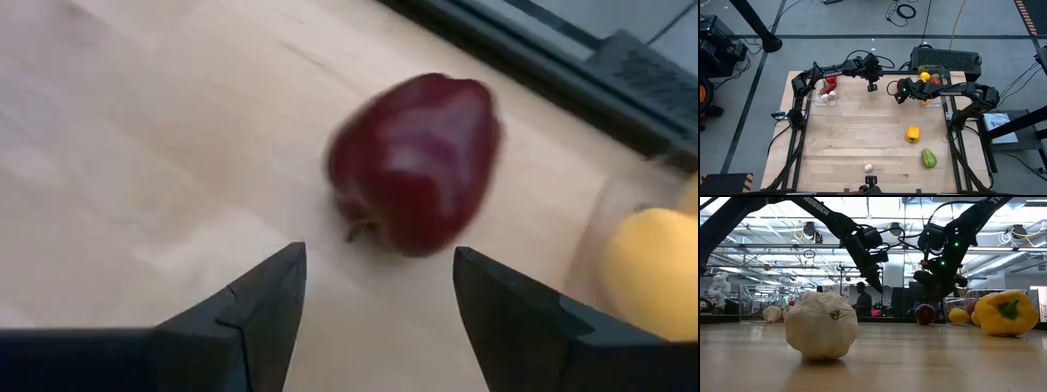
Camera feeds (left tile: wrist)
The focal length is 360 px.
> Is it an upward or downward move in the gripper's image to point at the dark red apple near <416, 164>?
up
> How far is the dark red apple near <416, 164> in front of your fingers, counting only the direction they point?
3.0 centimeters
